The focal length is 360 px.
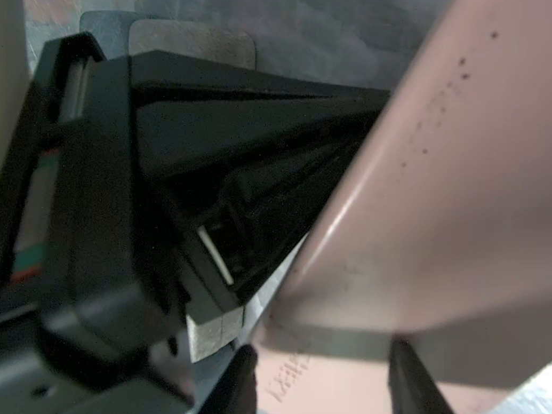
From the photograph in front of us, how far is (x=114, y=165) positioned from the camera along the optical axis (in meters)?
0.078

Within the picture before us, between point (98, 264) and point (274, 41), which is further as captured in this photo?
point (274, 41)

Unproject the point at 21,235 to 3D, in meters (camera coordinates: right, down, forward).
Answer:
(-0.047, 0.004, 0.073)

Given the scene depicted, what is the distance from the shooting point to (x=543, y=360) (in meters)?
0.079

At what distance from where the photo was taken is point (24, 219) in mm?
75

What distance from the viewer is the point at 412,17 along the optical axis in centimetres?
11.8

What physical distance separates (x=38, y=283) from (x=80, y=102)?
54mm

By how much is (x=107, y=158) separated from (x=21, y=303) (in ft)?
0.095

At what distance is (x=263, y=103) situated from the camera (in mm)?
94

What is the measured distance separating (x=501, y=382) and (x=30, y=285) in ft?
0.328

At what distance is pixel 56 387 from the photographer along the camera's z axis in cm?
6.5

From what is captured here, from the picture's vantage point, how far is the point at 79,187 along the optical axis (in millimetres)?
76

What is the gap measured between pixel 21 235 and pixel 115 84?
4.2cm

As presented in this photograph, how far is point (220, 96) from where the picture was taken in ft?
0.316

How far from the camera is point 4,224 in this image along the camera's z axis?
0.237 feet

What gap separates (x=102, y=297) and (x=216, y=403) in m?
0.035

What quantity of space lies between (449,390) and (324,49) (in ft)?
0.395

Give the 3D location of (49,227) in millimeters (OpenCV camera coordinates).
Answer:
(-41, 3, 71)

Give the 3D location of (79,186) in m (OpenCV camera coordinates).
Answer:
(-0.039, -0.004, 0.076)
